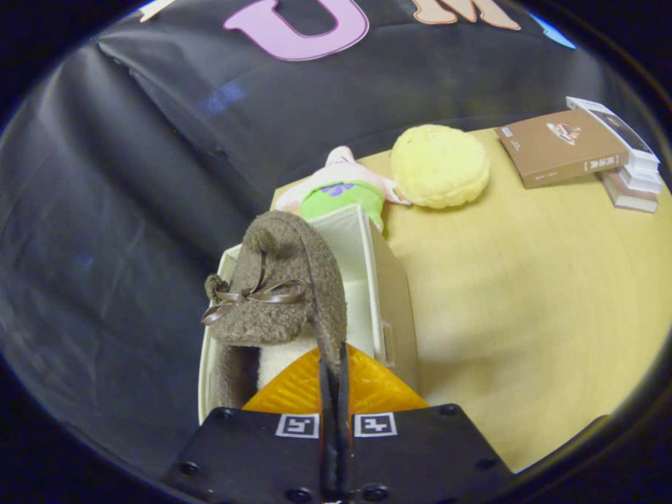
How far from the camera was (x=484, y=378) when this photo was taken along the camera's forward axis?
225 mm

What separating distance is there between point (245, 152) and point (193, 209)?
9.68 inches

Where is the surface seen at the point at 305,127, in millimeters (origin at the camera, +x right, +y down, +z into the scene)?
(-83, -386, 579)

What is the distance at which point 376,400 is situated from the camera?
8.2 cm

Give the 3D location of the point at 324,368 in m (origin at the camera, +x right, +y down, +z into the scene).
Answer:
(-0.006, 0.068, 0.112)

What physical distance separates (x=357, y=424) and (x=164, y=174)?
73.0 centimetres

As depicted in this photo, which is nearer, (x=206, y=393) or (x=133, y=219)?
(x=206, y=393)

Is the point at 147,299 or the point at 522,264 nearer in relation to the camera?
the point at 522,264

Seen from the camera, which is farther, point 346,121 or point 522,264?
point 346,121

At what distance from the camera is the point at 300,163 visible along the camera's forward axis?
67.6cm

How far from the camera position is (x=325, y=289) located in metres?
0.143

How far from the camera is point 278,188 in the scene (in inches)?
26.87

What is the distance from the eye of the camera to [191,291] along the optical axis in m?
0.579

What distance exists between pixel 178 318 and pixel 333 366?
23.91 inches

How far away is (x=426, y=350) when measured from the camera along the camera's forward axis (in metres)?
0.282

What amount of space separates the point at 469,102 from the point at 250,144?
0.628 meters

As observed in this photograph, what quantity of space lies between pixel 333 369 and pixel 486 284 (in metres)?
0.273

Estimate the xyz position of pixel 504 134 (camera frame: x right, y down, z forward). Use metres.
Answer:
(0.339, -0.275, 0.350)

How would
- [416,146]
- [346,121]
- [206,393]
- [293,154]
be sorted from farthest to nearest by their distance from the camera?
[293,154]
[346,121]
[416,146]
[206,393]

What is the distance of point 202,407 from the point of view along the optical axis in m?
0.177

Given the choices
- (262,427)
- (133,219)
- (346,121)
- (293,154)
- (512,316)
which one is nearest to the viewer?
(262,427)

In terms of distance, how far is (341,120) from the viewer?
0.561 m

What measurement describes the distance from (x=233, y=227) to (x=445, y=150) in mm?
647
